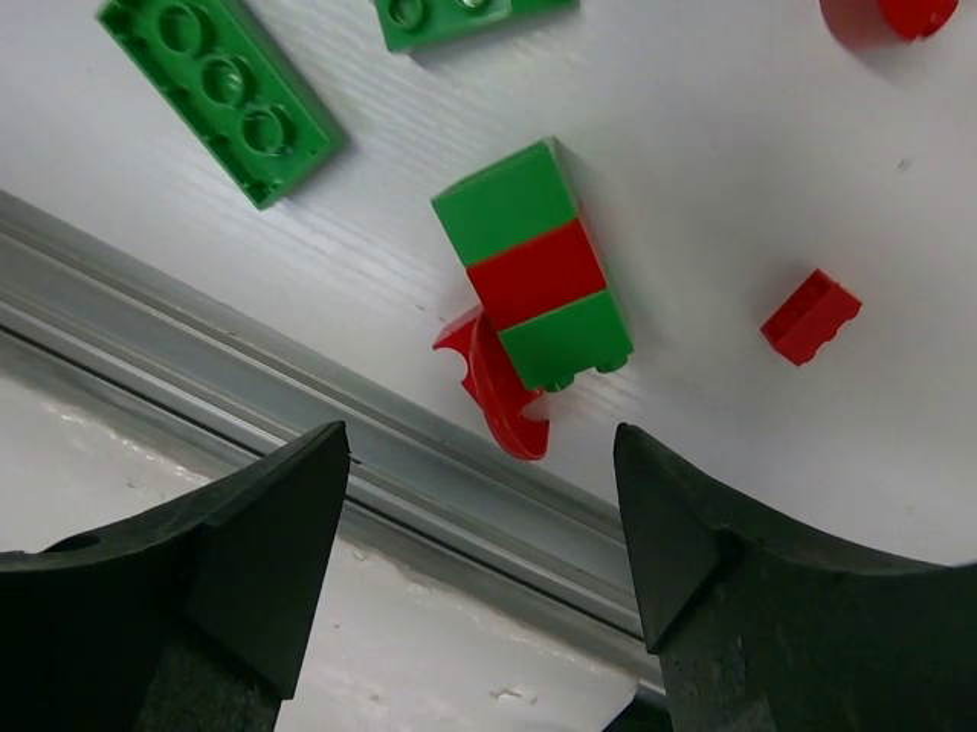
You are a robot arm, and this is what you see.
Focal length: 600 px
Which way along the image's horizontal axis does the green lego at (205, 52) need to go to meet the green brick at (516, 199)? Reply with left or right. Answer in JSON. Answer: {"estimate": "right"}
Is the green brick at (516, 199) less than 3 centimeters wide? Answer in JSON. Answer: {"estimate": true}
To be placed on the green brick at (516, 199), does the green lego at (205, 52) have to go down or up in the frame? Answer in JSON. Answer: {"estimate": "down"}
